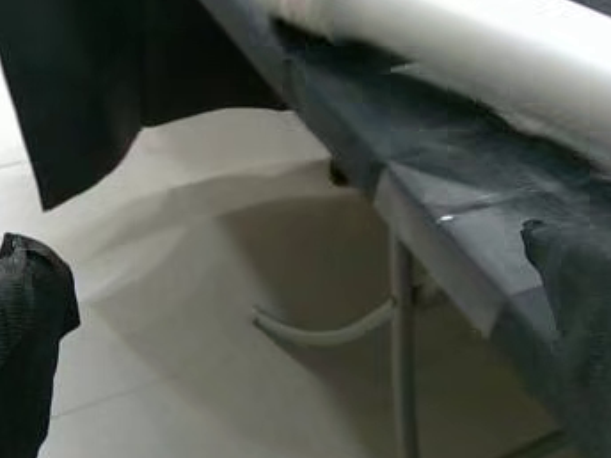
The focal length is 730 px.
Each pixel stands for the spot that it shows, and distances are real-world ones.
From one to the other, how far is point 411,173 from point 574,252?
130 millimetres

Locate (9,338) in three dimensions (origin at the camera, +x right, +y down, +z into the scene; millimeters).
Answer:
(-33, 12, 80)

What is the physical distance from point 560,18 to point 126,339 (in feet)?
2.815

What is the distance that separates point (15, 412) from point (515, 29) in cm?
20.0

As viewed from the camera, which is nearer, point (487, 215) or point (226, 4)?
point (487, 215)

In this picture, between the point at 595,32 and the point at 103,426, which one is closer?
the point at 595,32

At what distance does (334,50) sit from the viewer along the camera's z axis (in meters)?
0.276

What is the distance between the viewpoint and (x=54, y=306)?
0.094m

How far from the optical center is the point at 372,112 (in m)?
0.245

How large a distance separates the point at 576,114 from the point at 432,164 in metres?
0.049

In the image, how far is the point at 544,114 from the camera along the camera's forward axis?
0.787 ft

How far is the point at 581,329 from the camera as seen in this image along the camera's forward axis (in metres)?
0.094

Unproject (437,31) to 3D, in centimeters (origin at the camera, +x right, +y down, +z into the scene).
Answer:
(4.5, -6.7, 24.4)

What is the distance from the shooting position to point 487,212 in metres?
0.210

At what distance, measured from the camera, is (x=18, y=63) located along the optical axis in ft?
2.689

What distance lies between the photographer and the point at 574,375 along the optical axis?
9.5 centimetres

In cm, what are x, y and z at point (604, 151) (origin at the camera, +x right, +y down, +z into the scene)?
(9.5, -2.5, 23.5)

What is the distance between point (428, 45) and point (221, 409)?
759 mm

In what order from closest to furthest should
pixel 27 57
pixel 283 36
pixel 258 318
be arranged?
pixel 283 36 < pixel 27 57 < pixel 258 318

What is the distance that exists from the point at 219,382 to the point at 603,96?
2.632ft

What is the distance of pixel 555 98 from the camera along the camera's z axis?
232mm

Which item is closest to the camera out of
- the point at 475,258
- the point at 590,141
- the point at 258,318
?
the point at 475,258

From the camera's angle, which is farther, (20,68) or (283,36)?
(20,68)
